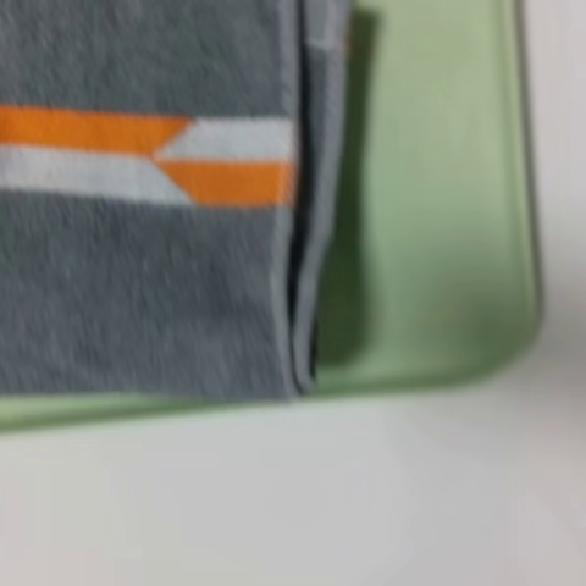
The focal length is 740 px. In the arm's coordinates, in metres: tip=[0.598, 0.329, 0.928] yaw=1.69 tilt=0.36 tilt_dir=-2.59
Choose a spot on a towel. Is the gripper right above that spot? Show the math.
Towel: at (103, 176)
Where the gripper would land: (339, 334)
Gap right in the picture ~ -0.082 m
Gap up in the picture ~ 0.061 m
Picture right, in the arm's axes = (cos(yaw), sin(yaw)) = (cos(1.69), sin(1.69)) = (-0.119, 0.993)
Picture up, in the arm's axes = (-sin(yaw), cos(yaw)) = (-0.993, -0.119)
Move = gap right * picture right + gap up * picture up = -0.082 * (-0.119, 0.993) + 0.061 * (-0.993, -0.119) = (-0.051, -0.089) m
Goal = tip + move = (0.598, 0.329) + (-0.051, -0.089) = (0.547, 0.240) m
Length of the move = sqrt((-0.051)**2 + (-0.089)**2) = 0.103 m
Lined up (within 0.02 m)? 0.103 >= 0.02, so no
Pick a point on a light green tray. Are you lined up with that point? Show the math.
Light green tray: at (431, 293)
Where the gripper would land: (339, 334)
Gap right in the picture ~ 0.035 m
Gap up in the picture ~ 0.017 m
Picture right, in the arm's axes = (cos(yaw), sin(yaw)) = (cos(1.69), sin(1.69)) = (-0.119, 0.993)
Picture up, in the arm's axes = (-sin(yaw), cos(yaw)) = (-0.993, -0.119)
Move = gap right * picture right + gap up * picture up = 0.035 * (-0.119, 0.993) + 0.017 * (-0.993, -0.119) = (-0.021, 0.033) m
Goal = tip + move = (0.598, 0.329) + (-0.021, 0.033) = (0.577, 0.362) m
Length of the move = sqrt((-0.021)**2 + 0.033**2) = 0.039 m
Lined up (within 0.02 m)? 0.039 >= 0.02, so no
